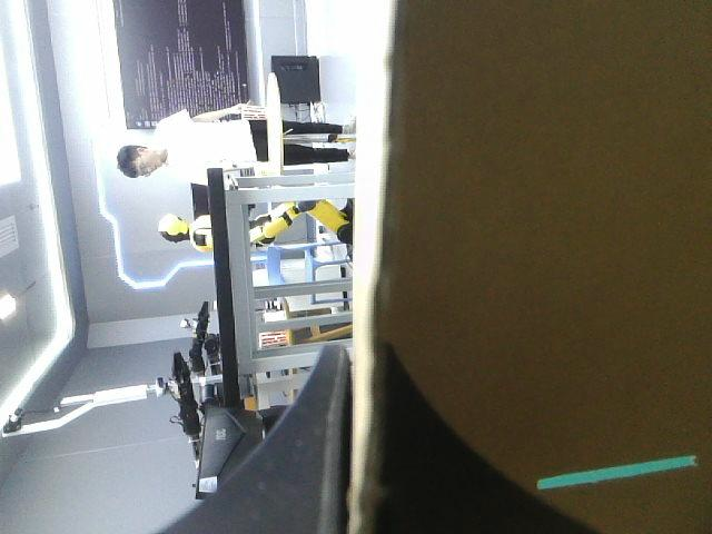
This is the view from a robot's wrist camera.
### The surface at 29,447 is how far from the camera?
4.297 meters.

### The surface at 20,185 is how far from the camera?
4.542 meters.

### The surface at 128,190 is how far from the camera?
5.151 meters.

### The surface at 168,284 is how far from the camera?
5.495 meters.

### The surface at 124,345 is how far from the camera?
5.570 meters.

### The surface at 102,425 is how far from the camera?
4.527 meters.

